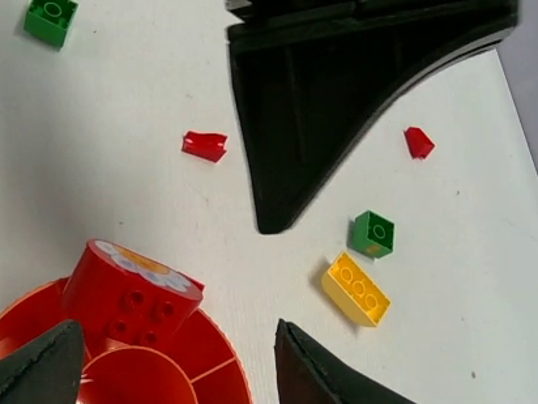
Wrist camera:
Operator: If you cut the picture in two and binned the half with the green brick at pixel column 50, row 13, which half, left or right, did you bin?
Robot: left
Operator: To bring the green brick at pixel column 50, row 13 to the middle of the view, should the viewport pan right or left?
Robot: left
